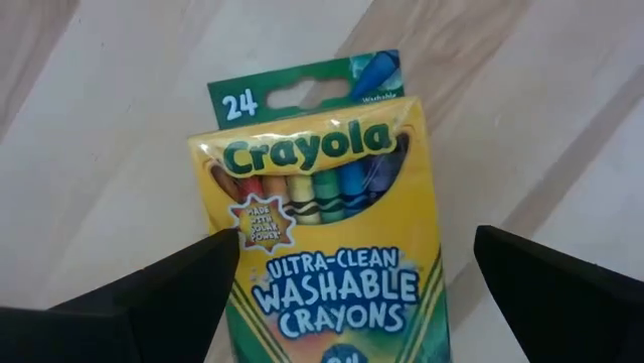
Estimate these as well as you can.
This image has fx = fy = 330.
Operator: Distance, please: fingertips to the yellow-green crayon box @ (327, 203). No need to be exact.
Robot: around 2 centimeters
